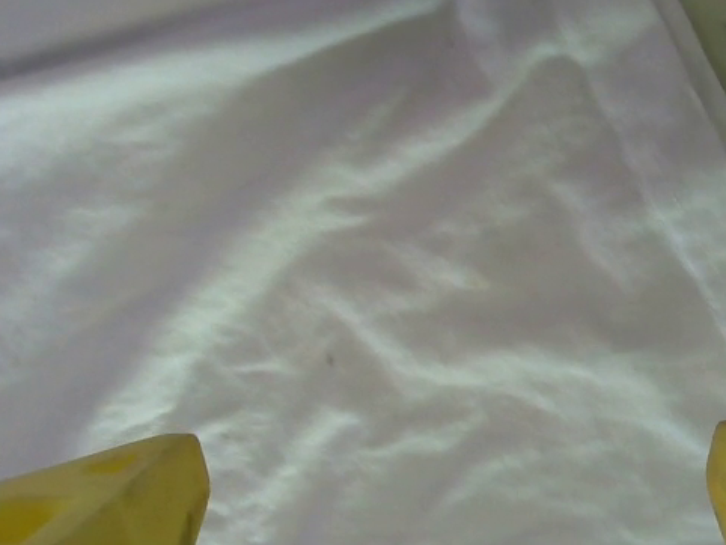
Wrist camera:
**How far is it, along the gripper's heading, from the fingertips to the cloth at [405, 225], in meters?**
0.083 m

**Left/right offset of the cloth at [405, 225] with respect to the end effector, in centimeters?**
left: 1.3 cm

